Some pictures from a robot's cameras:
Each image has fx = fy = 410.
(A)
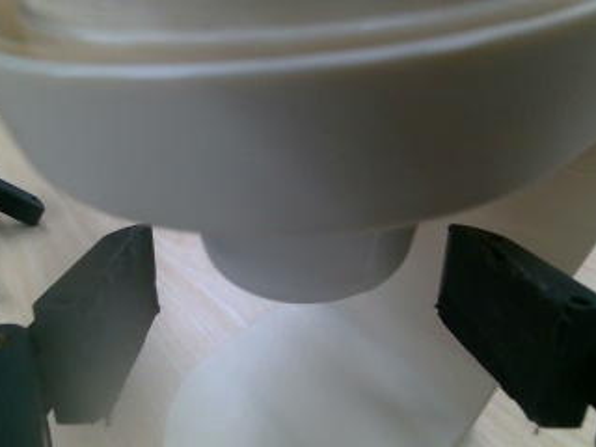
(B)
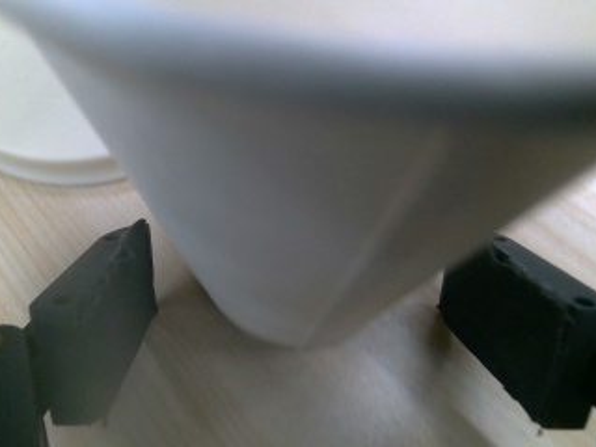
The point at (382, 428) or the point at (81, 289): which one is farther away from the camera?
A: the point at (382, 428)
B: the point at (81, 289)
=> A
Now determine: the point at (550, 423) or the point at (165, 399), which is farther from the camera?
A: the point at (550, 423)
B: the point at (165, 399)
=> B
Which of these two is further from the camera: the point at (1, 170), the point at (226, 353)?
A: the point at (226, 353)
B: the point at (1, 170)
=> B
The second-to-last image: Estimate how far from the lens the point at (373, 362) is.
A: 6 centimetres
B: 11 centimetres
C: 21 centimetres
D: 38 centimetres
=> C
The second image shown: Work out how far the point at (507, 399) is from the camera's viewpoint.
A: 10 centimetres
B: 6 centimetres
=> A
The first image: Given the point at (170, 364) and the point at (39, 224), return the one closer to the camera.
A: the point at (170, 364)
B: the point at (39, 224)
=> A
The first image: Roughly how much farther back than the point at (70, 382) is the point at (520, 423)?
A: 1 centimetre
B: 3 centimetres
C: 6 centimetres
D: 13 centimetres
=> D
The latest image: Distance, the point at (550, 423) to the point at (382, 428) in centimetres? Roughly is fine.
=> 4 centimetres
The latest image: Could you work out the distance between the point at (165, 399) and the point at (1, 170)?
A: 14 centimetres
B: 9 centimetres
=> B
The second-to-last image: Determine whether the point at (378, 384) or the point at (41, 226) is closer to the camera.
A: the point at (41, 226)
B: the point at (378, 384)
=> B
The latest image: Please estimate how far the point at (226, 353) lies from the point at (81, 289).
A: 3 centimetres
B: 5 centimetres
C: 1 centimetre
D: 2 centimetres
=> B
